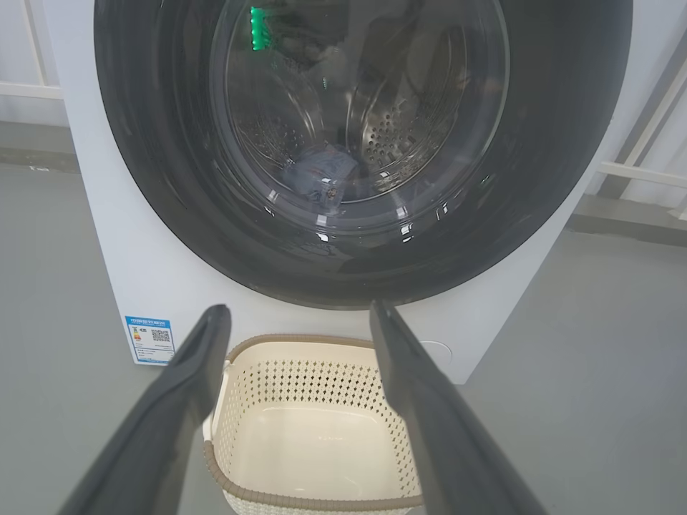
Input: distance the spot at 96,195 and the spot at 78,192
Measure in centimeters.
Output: The straight-line distance between the spot at 96,195 and the spot at 78,192 is 63.5 centimeters.
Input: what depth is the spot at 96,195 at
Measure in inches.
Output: The depth of the spot at 96,195 is 14.3 inches.
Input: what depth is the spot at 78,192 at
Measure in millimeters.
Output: The camera sees the spot at 78,192 at a depth of 835 millimeters.
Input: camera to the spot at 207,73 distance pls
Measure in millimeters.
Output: The distance between the lens and the spot at 207,73 is 320 millimeters.
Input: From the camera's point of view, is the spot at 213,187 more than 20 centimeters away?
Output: yes
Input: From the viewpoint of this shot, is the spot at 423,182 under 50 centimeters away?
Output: yes
